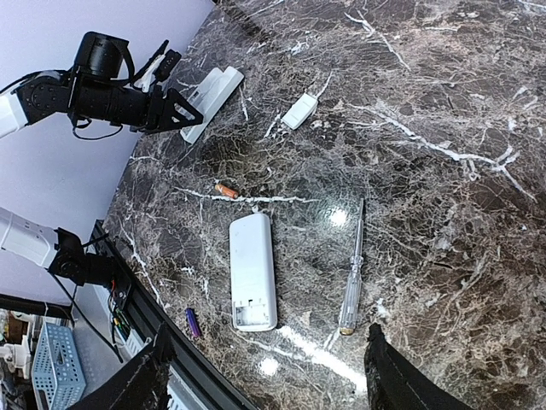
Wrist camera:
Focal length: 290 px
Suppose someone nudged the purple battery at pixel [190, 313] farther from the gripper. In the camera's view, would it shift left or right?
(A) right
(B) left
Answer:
(B)
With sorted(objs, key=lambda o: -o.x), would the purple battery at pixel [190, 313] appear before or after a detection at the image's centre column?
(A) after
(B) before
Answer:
(A)
